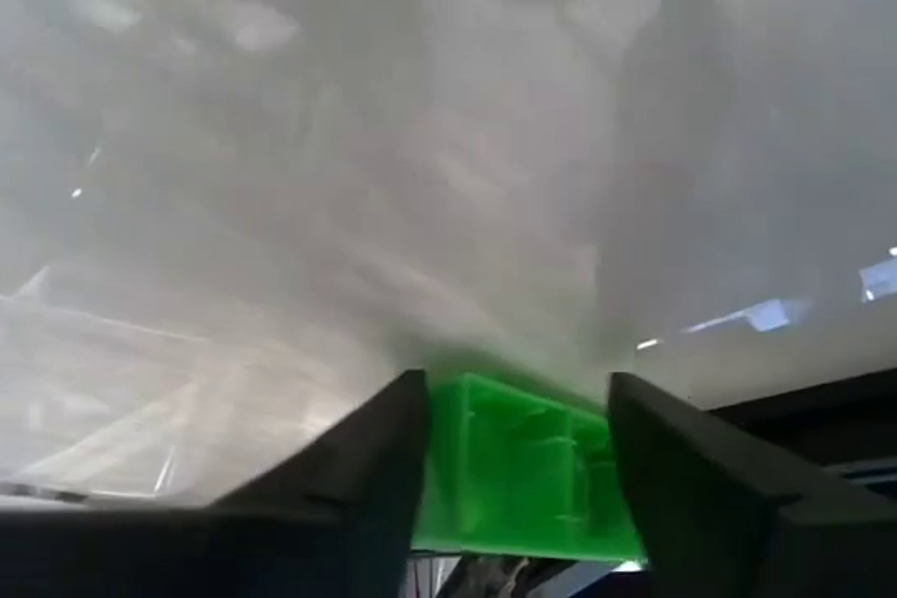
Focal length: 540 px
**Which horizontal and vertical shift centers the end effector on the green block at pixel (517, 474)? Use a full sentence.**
You point straight at the green block at pixel (517, 474) after moving 0.2 centimeters left and 1.3 centimeters down.

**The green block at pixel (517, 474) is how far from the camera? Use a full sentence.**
The green block at pixel (517, 474) has a depth from the camera of 10.5 centimeters.

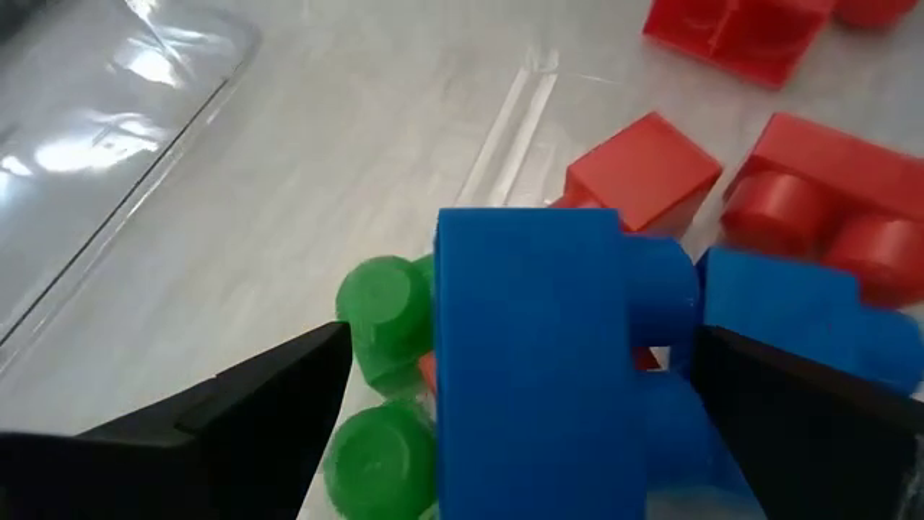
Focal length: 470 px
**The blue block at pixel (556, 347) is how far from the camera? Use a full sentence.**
The blue block at pixel (556, 347) has a depth from the camera of 8.8 centimeters.

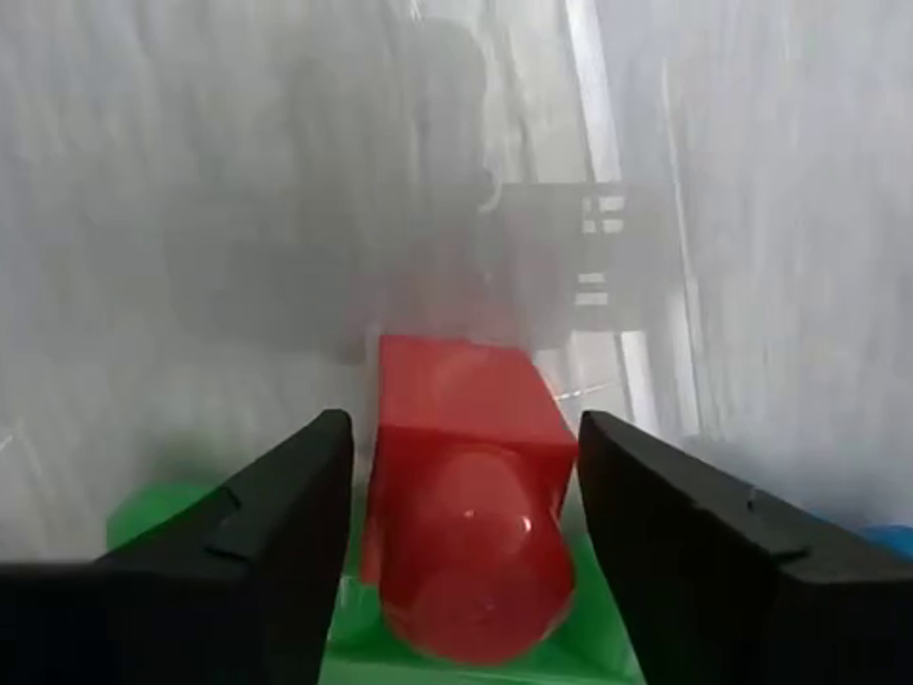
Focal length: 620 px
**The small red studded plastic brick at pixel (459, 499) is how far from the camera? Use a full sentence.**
The small red studded plastic brick at pixel (459, 499) has a depth from the camera of 8.7 centimeters.

